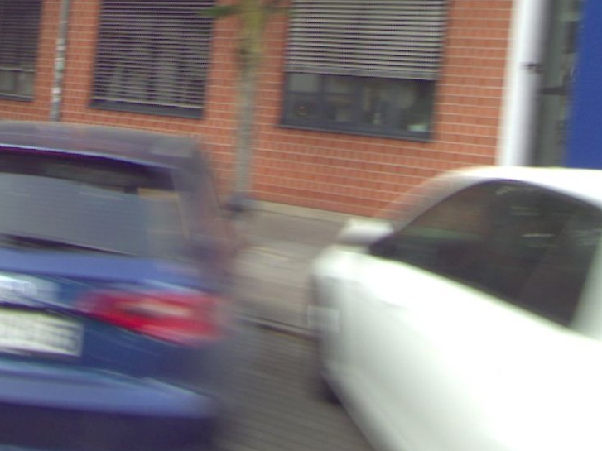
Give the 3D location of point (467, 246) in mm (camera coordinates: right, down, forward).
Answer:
(612, 67, 3253)

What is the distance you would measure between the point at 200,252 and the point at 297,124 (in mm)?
9674

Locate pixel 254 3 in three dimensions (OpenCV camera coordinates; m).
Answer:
(-0.49, -2.30, 8.71)

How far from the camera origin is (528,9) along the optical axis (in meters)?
12.0

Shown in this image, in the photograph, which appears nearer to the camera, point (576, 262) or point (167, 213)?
point (576, 262)

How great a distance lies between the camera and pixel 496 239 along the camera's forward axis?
10.2 ft

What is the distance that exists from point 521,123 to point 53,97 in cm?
775

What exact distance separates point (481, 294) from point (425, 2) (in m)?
9.26

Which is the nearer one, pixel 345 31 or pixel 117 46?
pixel 345 31

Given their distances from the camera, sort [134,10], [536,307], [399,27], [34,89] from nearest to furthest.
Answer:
1. [536,307]
2. [399,27]
3. [134,10]
4. [34,89]

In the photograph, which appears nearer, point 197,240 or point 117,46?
point 197,240

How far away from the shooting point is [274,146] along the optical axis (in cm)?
1252

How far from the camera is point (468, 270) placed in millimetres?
3148

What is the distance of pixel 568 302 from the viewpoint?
2.47 meters

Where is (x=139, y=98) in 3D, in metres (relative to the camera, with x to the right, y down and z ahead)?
(-2.71, -2.07, 13.47)

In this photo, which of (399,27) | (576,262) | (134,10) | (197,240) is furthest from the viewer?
(134,10)

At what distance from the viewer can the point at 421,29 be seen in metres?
11.7

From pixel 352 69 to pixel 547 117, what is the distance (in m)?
3.62

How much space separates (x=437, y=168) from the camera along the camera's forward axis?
11606mm

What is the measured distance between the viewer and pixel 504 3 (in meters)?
11.2

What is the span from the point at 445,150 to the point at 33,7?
26.1 feet

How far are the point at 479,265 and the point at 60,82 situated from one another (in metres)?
12.2

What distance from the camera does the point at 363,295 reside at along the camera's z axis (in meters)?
4.04
